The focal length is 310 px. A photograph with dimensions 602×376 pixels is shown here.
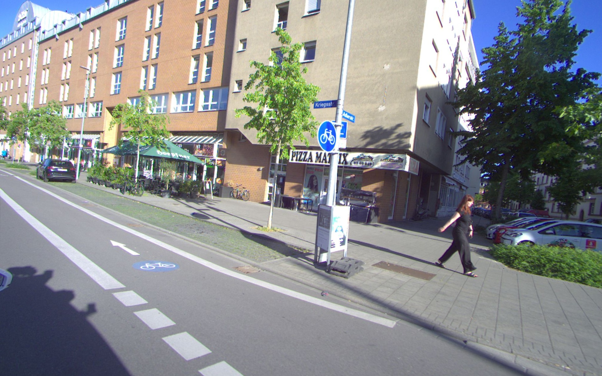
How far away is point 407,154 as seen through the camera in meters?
15.8

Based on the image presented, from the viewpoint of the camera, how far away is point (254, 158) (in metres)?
22.1

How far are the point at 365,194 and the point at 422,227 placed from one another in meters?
4.13

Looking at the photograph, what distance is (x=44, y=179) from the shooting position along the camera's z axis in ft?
69.1

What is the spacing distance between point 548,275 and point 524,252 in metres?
0.95

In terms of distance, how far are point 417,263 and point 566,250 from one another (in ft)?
17.4

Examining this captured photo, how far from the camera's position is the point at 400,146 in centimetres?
1499

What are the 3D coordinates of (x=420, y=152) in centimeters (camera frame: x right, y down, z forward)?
(635, -225, 1657)

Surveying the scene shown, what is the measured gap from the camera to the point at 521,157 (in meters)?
20.3

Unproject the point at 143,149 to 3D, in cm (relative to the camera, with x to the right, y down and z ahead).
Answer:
(-1000, -281, 1942)

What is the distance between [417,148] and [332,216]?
11.4 metres

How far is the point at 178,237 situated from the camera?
8563 millimetres

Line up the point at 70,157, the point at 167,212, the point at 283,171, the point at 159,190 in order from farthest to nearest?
the point at 70,157 > the point at 283,171 > the point at 159,190 > the point at 167,212

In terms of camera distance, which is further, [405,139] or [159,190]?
[159,190]

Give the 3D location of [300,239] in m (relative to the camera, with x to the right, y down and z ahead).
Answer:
(-0.05, 1.27, 9.47)

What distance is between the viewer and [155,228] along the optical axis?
9.56 meters

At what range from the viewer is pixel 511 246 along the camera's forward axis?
10.00 meters

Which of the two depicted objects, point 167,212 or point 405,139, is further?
point 405,139

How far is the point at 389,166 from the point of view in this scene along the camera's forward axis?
50.4ft

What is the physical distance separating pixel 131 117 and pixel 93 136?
81.6 ft

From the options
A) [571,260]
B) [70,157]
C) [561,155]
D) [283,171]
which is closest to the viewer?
[571,260]

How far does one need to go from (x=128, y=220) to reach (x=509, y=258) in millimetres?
12333

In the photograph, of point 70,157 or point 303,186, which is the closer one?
point 303,186
